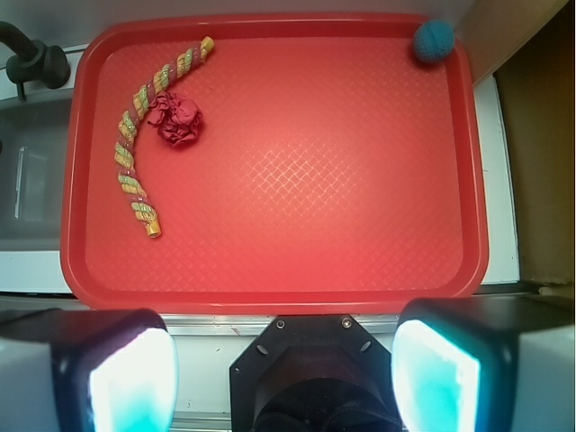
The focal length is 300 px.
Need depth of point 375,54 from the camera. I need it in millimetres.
303 millimetres.
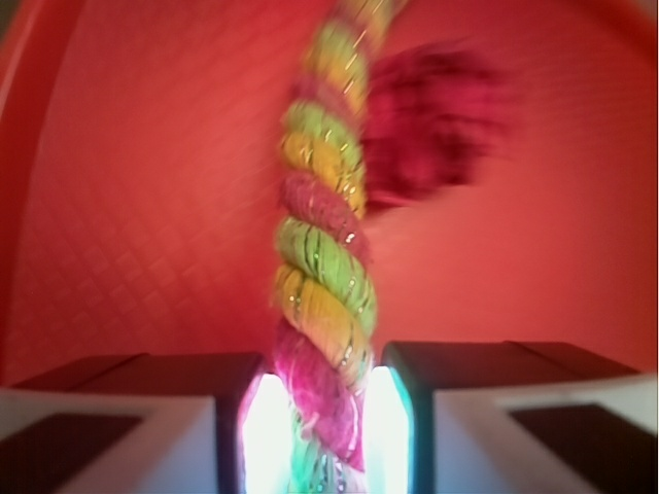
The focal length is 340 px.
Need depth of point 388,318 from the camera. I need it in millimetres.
127 millimetres.
